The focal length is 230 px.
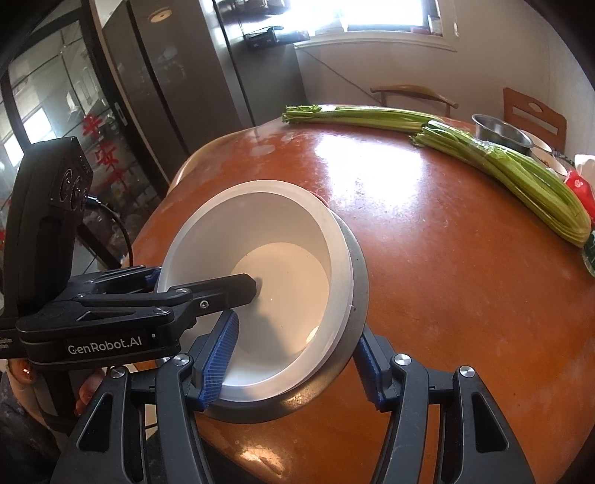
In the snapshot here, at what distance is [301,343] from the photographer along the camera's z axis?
119 millimetres

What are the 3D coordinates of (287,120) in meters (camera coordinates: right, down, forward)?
(-0.016, -0.366, 0.547)

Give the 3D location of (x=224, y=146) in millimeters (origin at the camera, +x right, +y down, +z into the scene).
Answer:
(-189, -295, 555)

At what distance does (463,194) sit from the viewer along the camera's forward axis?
0.887 feet

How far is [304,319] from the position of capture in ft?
0.412

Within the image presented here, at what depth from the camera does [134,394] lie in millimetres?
58

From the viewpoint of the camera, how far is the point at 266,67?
81.9cm

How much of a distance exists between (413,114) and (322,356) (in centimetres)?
52.2

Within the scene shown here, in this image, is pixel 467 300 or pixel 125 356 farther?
pixel 467 300

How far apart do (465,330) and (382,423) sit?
0.373 ft

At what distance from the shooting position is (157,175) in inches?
58.26

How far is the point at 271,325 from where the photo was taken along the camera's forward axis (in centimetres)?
13.0

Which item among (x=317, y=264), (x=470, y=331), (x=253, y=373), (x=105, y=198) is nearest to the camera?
(x=253, y=373)

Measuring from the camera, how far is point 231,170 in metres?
0.442

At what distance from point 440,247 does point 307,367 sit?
22.7cm

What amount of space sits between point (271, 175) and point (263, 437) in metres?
0.383

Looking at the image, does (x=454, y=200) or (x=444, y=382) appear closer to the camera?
(x=444, y=382)

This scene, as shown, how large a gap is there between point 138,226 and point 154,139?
58.7 cm

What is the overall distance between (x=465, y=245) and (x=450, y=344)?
0.125 metres

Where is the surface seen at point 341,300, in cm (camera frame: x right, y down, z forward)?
(1.8, 1.7, 8.5)

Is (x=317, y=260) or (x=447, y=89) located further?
(x=447, y=89)

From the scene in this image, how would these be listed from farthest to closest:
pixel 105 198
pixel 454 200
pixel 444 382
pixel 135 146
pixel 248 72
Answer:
pixel 135 146, pixel 105 198, pixel 248 72, pixel 454 200, pixel 444 382

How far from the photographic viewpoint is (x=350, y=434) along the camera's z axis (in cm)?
13.6
